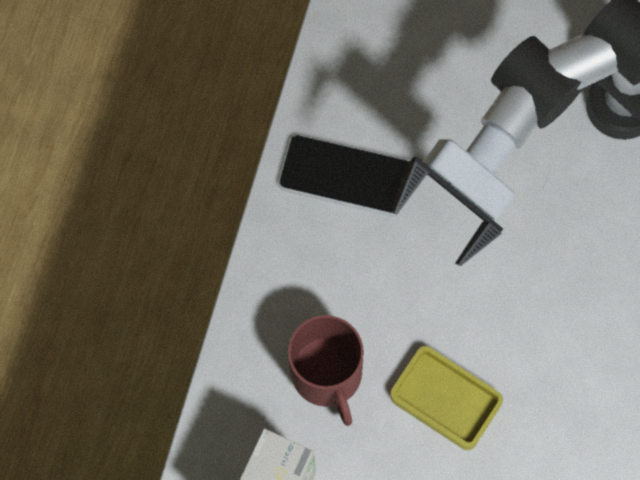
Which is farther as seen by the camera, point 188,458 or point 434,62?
point 434,62

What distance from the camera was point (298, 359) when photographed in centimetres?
179.5

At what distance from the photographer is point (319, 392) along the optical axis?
67.14 inches

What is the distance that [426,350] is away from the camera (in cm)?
177.7

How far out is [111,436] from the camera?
238.9cm

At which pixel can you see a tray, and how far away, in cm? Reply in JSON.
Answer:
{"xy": [446, 398], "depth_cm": 177.9}

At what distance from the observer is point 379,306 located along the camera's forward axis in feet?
5.963

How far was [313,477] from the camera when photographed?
68.78 inches

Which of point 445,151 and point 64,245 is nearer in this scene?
point 445,151

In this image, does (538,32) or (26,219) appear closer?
(538,32)

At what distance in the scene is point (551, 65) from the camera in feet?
5.237

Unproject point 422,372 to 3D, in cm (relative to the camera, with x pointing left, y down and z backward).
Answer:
(-12.2, 15.7, -178.9)

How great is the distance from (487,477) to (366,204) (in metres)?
0.361

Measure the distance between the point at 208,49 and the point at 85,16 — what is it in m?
0.224

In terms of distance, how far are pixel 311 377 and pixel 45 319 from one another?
2.601 feet

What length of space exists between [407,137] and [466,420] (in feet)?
1.194

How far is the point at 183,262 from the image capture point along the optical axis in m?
2.476

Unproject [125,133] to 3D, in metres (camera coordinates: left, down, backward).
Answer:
(0.329, -0.180, -2.546)
